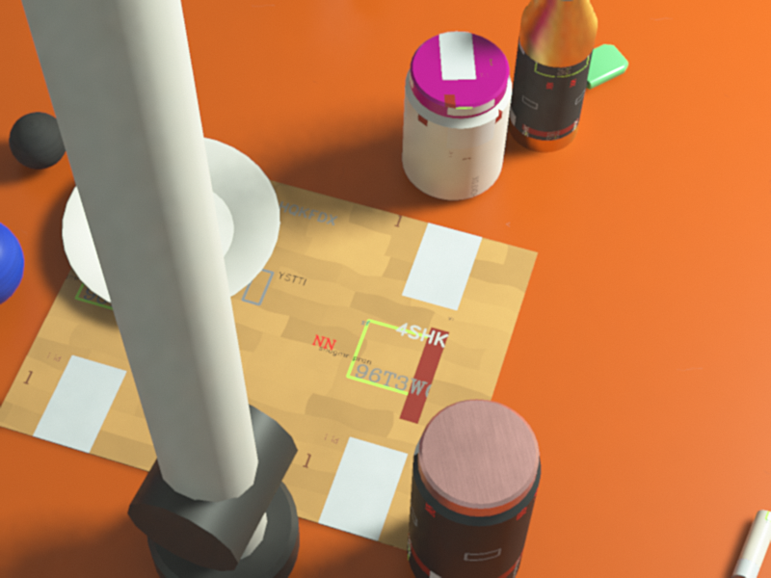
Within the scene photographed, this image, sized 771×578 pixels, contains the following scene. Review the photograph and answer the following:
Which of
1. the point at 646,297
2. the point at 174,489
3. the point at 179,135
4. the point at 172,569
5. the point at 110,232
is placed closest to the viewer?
the point at 179,135

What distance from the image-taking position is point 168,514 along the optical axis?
2.854ft

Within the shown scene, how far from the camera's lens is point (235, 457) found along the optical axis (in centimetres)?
84.0

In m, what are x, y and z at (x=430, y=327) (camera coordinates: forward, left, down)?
(1.082, -0.032, 0.027)

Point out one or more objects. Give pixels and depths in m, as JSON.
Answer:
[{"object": "jar", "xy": [472, 492], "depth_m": 0.849}]

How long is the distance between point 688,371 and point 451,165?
0.222m

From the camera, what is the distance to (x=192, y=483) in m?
0.848

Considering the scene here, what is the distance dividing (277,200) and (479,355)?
0.189m

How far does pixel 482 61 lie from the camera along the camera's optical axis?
1067mm

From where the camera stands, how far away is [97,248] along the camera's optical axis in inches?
26.33

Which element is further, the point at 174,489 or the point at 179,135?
the point at 174,489

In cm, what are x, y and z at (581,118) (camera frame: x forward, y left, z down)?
(118.4, -15.2, -13.2)

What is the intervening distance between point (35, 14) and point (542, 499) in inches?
22.91

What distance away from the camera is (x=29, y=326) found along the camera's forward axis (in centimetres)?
108.1

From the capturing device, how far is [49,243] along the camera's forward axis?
1118 millimetres

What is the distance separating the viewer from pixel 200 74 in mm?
1202

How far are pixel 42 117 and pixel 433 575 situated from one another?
1.485 ft

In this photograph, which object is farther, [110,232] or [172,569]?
[172,569]
